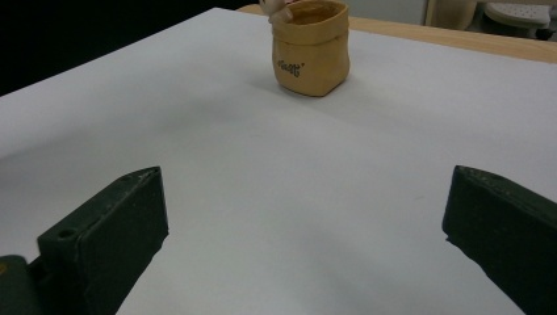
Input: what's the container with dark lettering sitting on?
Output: the white tabletop
Input: Camera-to-cup seen at (310, 45) range, in millimetres? Answer in JSON.
Output: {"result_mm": 264}
Input: Compared with the spot at pixel (266, 242), is the spot at pixel (40, 221) closer to the camera? Answer in JSON.
Output: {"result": false}
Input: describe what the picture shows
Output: A mostly empty white table with a tan fabric-looking container near the far edge, seen between two dark gripper fingers, with part of a chair in the background.
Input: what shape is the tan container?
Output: It's roughly cylindrical, like a small soft bucket with a folded rim.
Input: Guess how far the spot at pixel (361, 21) is from the lens. I need it in millimetres. Answer in JSON.
Output: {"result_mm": 486}
